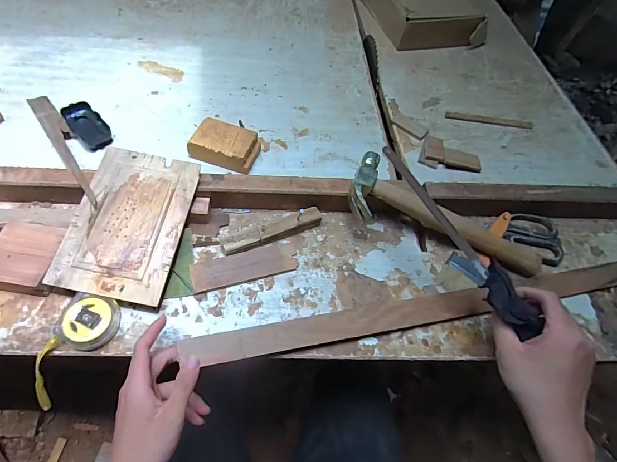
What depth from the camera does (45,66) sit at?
0.69 metres

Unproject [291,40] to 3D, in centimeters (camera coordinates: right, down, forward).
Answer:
(-4.6, -46.8, 86.9)

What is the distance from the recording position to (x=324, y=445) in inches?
23.88

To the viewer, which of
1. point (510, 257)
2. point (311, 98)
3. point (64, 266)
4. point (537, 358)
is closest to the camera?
point (537, 358)

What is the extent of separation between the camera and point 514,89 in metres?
0.86

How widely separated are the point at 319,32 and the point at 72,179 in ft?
2.32

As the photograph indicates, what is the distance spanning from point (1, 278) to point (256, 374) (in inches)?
30.70

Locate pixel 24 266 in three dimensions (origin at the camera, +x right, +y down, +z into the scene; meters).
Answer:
(-0.369, 0.047, 0.420)

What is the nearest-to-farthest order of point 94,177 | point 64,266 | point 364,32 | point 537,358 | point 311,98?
point 537,358 → point 64,266 → point 94,177 → point 311,98 → point 364,32

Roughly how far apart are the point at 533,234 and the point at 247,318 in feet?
1.54

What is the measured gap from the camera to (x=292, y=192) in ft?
1.76

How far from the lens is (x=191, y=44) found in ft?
2.63

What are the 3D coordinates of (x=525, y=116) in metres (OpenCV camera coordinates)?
(0.460, -0.247, 0.815)

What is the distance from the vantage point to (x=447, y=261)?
0.56 m

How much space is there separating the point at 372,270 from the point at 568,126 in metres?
0.58

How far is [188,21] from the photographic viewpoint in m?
0.85

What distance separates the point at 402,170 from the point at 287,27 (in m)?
0.64

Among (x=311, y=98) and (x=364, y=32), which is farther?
(x=364, y=32)

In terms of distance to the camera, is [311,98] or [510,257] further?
[311,98]

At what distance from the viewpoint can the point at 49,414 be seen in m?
0.93

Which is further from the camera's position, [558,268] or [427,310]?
[558,268]

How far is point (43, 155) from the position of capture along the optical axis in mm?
583

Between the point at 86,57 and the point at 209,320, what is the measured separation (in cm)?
65.7
